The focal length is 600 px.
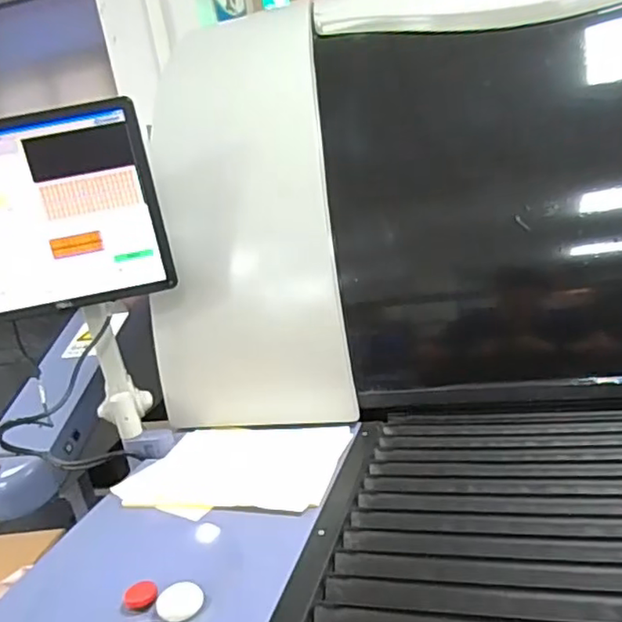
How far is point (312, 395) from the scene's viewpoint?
3.424 feet

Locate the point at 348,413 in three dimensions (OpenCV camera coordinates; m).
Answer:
(0.065, 0.178, 1.031)

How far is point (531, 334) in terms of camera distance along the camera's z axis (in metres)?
1.799

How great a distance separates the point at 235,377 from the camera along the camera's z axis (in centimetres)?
107.6

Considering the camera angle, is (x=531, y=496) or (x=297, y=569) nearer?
(x=297, y=569)

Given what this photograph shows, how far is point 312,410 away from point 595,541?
50.1cm

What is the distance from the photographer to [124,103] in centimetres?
93.7

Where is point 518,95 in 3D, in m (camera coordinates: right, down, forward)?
(0.559, -0.580, 1.634)

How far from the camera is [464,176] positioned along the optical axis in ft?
5.952

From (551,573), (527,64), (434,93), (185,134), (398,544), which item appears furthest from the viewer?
(434,93)

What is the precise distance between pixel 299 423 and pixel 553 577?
0.515 meters

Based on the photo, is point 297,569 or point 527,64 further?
point 527,64

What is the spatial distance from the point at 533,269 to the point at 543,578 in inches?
49.86

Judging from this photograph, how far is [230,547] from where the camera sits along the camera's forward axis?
761 mm

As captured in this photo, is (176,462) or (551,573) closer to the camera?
(551,573)

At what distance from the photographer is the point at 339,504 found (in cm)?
80.6

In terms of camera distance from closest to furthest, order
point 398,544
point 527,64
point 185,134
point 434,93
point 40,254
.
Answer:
point 398,544 < point 40,254 < point 185,134 < point 527,64 < point 434,93

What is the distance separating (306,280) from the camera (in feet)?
3.399

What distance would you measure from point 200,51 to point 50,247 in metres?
0.489

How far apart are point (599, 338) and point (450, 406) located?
0.859m

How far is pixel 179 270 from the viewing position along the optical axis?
42.11 inches

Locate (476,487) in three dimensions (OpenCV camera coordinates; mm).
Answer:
(231, 246, 821)

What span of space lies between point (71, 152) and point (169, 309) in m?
0.303
